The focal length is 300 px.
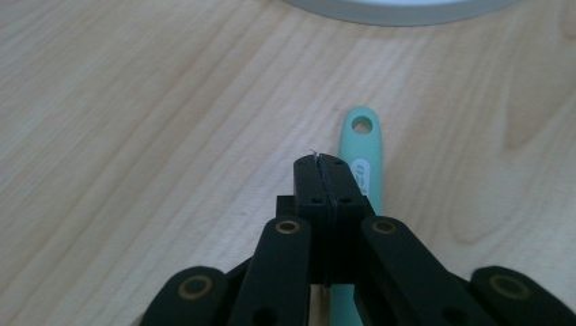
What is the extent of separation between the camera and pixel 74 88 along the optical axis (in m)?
0.14

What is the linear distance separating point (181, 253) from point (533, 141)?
14.4 cm

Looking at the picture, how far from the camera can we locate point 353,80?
0.413 ft

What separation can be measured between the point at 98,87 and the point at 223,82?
59mm

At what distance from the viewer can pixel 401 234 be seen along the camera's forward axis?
6.9 centimetres

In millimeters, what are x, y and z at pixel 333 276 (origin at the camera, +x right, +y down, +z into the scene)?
(12, 31, 80)

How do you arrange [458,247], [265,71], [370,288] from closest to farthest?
1. [370,288]
2. [458,247]
3. [265,71]

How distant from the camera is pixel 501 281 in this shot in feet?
0.19

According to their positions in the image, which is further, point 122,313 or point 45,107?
point 45,107

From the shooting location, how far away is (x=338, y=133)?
0.12 m

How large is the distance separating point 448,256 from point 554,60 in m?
0.09

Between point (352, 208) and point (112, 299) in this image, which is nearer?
point (352, 208)

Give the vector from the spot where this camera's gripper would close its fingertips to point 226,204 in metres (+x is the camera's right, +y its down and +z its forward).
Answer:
(-0.034, 0.009, 0.004)

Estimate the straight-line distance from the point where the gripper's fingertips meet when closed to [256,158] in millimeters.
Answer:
26

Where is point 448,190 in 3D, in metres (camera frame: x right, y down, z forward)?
(0.062, 0.011, 0.112)

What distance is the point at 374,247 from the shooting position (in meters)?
0.07

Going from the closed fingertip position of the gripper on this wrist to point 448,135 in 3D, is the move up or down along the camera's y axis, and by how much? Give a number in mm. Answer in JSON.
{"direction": "up", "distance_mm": 19}

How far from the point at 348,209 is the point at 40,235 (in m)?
0.13

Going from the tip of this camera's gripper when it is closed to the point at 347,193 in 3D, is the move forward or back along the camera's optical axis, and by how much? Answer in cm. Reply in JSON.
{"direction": "back", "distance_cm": 3.4}

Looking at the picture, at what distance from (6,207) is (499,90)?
212 millimetres

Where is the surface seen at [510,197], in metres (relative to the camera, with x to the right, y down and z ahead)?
(0.084, 0.013, 0.110)

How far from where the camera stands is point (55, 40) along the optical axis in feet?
0.47

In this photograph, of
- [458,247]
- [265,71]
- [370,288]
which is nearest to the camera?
[370,288]

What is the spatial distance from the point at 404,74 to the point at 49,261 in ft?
0.54

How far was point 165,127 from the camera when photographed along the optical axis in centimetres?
12.7

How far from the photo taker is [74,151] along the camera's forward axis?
0.419ft

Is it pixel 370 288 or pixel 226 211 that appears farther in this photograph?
pixel 226 211
